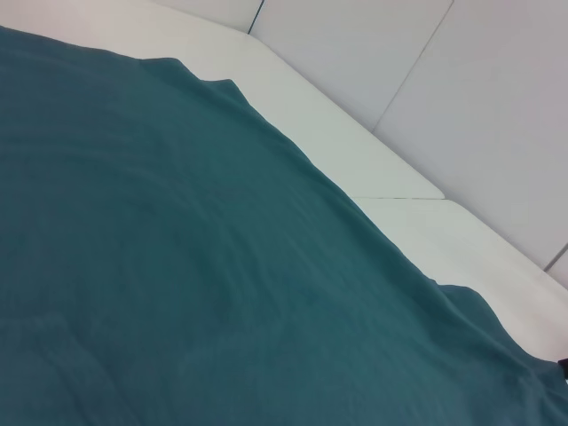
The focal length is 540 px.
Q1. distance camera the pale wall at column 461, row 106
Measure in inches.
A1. Depth: 34.4 inches.

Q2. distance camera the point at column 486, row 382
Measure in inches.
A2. Depth: 17.7 inches.

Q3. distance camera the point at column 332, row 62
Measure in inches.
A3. Depth: 40.3 inches.

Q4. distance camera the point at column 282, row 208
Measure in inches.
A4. Depth: 21.3 inches.

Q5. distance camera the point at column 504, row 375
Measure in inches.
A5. Depth: 18.1 inches.

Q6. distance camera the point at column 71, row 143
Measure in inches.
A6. Depth: 17.8 inches.

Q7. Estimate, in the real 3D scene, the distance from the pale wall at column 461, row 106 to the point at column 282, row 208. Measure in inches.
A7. Estimated: 18.5 inches.

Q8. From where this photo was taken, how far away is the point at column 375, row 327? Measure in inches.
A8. I'd estimate 17.5 inches.

